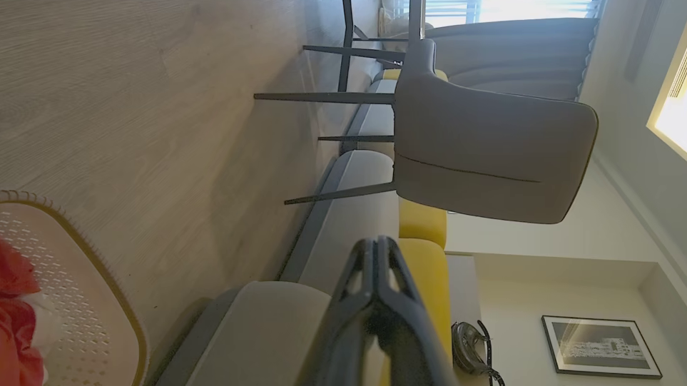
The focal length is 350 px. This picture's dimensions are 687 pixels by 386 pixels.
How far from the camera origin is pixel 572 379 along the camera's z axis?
2.144m

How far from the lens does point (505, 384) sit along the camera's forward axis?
2180 mm

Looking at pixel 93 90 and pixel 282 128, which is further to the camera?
pixel 282 128

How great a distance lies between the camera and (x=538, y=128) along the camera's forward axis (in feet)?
2.835

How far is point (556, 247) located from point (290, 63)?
2426mm

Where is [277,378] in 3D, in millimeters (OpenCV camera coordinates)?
(-114, 319, 599)

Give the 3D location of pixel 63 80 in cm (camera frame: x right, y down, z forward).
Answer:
(-39.9, -16.1, 52.9)

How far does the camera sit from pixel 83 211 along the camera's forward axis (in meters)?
0.561

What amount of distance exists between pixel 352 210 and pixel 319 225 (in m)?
0.163

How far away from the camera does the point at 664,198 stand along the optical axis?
258.5 centimetres

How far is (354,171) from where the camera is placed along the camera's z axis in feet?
5.725

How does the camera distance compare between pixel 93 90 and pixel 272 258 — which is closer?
pixel 93 90

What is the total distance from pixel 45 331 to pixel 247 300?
35.0cm

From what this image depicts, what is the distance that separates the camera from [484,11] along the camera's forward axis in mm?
3695

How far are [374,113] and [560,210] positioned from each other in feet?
5.202

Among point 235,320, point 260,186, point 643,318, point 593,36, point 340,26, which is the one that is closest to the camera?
point 235,320

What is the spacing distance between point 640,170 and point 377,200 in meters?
2.947

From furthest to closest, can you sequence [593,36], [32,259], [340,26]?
[593,36] → [340,26] → [32,259]

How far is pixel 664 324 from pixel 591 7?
322.5cm

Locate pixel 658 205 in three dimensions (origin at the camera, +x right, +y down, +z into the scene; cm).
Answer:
(273.2, 10.1, 266.3)

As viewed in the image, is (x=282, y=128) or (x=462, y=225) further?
(x=462, y=225)

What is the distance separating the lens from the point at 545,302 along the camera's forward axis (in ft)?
8.569

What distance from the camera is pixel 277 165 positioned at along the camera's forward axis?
123.4 cm
